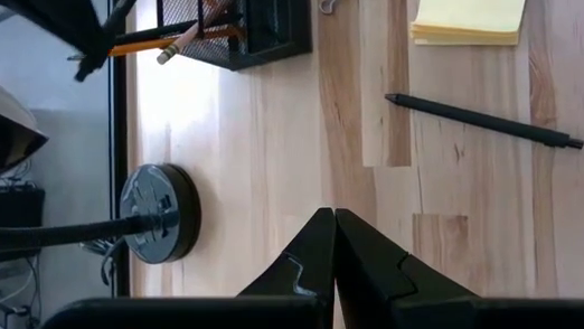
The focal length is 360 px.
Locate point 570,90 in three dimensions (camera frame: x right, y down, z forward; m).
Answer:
(0.193, -0.052, 0.240)

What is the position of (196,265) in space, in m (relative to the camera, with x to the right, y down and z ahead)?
(-0.118, 0.125, 0.453)

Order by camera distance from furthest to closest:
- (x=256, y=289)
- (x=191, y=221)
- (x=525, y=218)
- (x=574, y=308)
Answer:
(x=191, y=221) → (x=525, y=218) → (x=256, y=289) → (x=574, y=308)

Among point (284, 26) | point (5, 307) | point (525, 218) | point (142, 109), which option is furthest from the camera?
point (5, 307)

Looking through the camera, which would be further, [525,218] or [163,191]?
[163,191]

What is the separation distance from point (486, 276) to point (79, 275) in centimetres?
263.2

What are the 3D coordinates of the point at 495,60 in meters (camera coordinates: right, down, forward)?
(0.154, -0.078, 0.267)

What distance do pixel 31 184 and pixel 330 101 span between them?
305.7cm

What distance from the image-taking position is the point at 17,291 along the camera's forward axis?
283.9 cm

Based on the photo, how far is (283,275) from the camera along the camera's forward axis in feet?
0.21

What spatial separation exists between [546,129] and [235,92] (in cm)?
30.2

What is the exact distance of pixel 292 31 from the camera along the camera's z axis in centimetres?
34.0

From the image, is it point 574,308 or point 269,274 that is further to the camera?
point 269,274

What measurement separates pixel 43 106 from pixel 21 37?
63.9 centimetres

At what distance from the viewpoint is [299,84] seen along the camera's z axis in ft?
1.20

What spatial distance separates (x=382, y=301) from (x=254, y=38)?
341 mm

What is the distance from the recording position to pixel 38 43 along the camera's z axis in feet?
8.68

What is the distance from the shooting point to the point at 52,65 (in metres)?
2.54

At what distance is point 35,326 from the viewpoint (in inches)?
106.71

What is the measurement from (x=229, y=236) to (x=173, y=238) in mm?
68

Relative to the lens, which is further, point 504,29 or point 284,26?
point 284,26

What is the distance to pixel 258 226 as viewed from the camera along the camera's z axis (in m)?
0.40

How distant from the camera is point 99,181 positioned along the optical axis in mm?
2214
